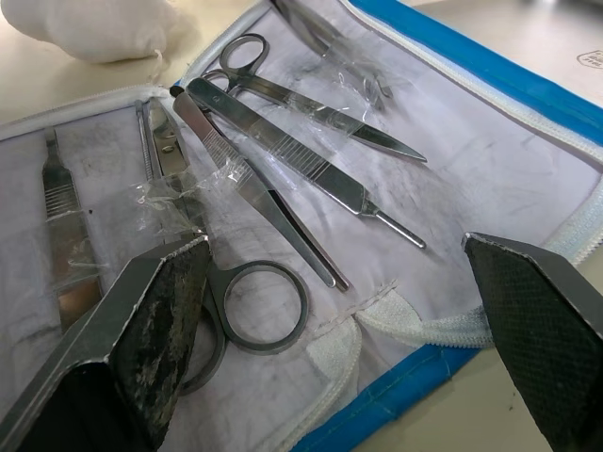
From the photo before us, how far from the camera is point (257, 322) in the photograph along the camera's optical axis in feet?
0.301

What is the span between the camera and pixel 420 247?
4.12 inches

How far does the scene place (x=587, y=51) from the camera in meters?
0.174

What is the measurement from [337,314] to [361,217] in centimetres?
2.9

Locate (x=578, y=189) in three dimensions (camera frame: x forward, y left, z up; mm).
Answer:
(104, -79, 9)

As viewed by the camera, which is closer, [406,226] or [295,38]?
[406,226]

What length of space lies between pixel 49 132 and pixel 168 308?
0.119 metres

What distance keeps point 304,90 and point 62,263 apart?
0.350ft

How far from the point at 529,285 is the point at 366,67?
0.362 feet

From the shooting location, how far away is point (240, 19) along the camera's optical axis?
19.2cm

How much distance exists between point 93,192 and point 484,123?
136 mm

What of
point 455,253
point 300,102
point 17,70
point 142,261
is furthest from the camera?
point 17,70

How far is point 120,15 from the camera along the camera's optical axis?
193mm

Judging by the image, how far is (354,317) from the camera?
96 millimetres

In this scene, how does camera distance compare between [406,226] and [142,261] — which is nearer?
[142,261]

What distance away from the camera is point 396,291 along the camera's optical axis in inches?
3.90

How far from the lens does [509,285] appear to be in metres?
0.082

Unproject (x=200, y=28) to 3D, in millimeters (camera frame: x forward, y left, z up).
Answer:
(219, 60, 116)

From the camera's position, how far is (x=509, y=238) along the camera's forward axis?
0.097 m

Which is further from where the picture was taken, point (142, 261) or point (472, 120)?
point (472, 120)

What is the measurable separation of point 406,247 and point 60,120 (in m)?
0.146

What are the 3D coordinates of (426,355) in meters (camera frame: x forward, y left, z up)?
(0.088, -0.030, -0.032)

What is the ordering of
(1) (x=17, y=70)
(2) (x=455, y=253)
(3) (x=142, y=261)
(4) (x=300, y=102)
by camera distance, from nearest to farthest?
(3) (x=142, y=261) → (2) (x=455, y=253) → (4) (x=300, y=102) → (1) (x=17, y=70)
